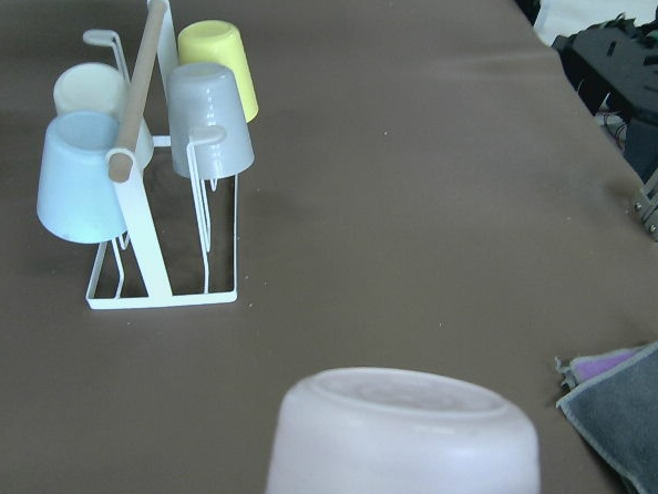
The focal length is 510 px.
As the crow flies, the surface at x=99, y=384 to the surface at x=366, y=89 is 20.0 in.
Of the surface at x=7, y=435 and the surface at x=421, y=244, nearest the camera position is the surface at x=7, y=435.
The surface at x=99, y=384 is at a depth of 16.5 in.
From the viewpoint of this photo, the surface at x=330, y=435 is 3.6 in away.
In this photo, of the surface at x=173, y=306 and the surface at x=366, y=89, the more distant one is the surface at x=366, y=89.
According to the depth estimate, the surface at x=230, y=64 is 18.8 in from the camera.
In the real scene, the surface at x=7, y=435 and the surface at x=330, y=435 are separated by 15.7 in, point to point.
